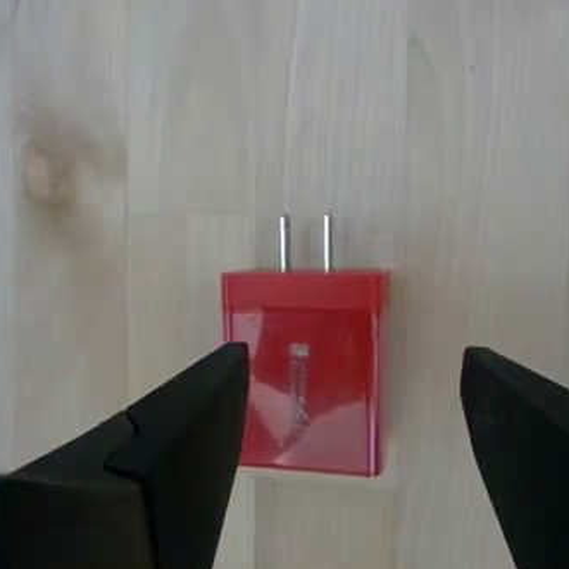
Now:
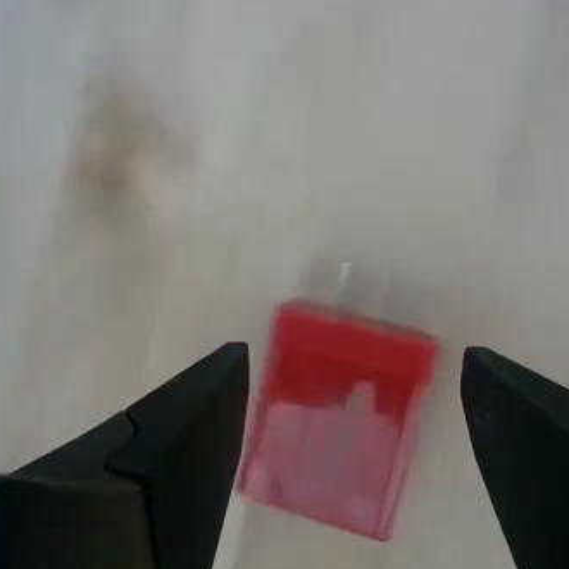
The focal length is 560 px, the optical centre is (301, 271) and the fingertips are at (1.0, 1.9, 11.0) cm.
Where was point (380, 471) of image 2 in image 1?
[357, 407]
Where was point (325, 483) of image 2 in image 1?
[304, 429]
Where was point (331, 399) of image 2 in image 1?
[293, 345]
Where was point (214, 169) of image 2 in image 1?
[146, 158]
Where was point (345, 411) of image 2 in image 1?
[309, 354]
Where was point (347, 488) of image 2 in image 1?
[327, 430]
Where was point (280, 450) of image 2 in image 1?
[257, 405]
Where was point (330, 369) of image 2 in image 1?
[287, 319]
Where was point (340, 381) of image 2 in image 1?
[299, 328]
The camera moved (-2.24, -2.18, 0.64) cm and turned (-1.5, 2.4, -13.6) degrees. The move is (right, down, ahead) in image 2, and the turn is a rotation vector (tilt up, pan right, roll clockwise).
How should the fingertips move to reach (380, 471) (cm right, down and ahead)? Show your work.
Match in image 1: (357, 407)
Lens distortion: small
With the camera's turn undone = (357, 407) rotated by (1.5, -2.4, 13.6) degrees = (302, 398)
Shift in x = 302 - 380 = -78 px
Pixels from centre = 302 - 301 = 1 px
Depth = (focal length * move right - pixels from centre * move ahead) / shift = (560 * (-2.24) - 1 * 0.64) / (-78) = (-1254.4 - 0.64) / (-78) = -1255.04 / (-78) = 16.1 cm
Right of the camera = (x - centre x) * depth / focal length = (380 - 301) * 16.1 / 560 = 2.3 cm
Down from the camera = (y - centre y) * depth / focal length = (471 - 271) * 16.1 / 560 = 5.8 cm
From the fingertips = (right, down, depth) - fingertips = (2.3, 5.8, 16.1) - (1.0, 1.9, 11.0) = (1.3, 3.9, 5.1) cm
Is that point where the fingertips would close? no
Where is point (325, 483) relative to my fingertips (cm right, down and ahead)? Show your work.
Match in image 1: (304, 429)
Lens distortion: small
With the camera's turn undone = (304, 429) rotated by (1.5, -2.4, 13.6) degrees = (245, 407)
Shift in x = 245 - 325 = -80 px
Pixels from centre = 245 - 301 = -56 px
Depth = (focal length * move right - pixels from centre * move ahead) / shift = (560 * (-2.24) - (-56) * 0.64) / (-80) = (-1254.4 - (-35.84)) / (-80) = -1218.56 / (-80) = 15.2 cm
Right of the camera = (x - centre x) * depth / focal length = (325 - 301) * 15.2 / 560 = 0.7 cm
Down from the camera = (y - centre y) * depth / focal length = (483 - 271) * 15.2 / 560 = 5.8 cm
From the fingertips = (right, down, depth) - fingertips = (0.7, 5.8, 15.2) - (1.0, 1.9, 11.0) = (-0.3, 3.9, 4.2) cm
Is that point where the fingertips would close? no
